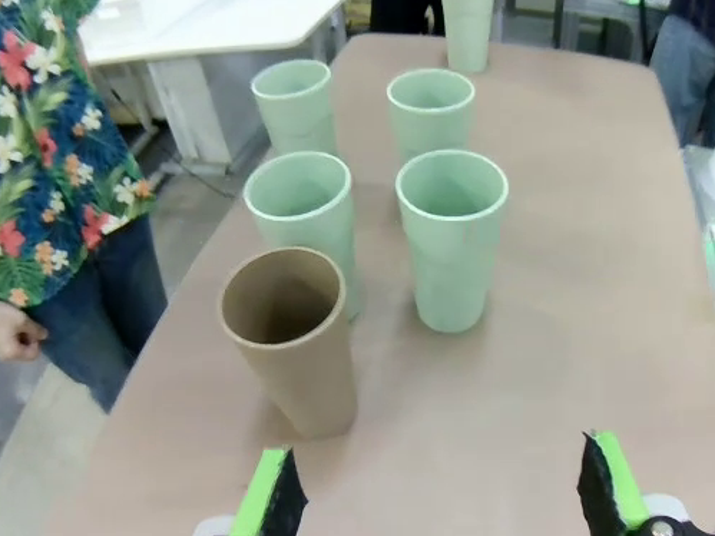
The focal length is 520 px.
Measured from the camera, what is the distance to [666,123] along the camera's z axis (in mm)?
721

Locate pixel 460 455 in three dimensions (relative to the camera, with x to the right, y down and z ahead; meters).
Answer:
(0.086, 0.158, 0.414)

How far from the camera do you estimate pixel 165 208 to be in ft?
7.23

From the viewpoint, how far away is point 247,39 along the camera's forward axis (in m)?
1.10

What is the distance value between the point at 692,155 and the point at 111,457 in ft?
3.56

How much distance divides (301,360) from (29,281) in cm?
53.8

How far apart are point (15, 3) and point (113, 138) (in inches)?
10.55

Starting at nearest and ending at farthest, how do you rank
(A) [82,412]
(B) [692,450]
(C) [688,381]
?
(B) [692,450], (C) [688,381], (A) [82,412]

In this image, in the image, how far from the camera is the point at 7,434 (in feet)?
4.82

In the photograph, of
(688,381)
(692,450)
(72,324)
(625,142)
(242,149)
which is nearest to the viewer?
(692,450)

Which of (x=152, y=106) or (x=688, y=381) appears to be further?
(x=152, y=106)

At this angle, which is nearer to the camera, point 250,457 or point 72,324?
point 250,457

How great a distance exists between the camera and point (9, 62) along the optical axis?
0.52 metres

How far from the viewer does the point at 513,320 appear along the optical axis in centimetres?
50.1

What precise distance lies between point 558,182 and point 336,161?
34.5 cm

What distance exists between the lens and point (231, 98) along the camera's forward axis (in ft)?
7.36

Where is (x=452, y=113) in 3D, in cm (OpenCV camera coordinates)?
(9.0, -15.0, 48.5)

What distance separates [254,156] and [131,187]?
1.70 meters

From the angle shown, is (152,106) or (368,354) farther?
(152,106)

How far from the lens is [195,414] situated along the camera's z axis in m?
0.47

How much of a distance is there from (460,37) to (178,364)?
2.190ft

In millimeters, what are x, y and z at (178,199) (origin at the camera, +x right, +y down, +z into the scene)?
(-804, -310, 2234)

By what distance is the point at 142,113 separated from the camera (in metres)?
2.55
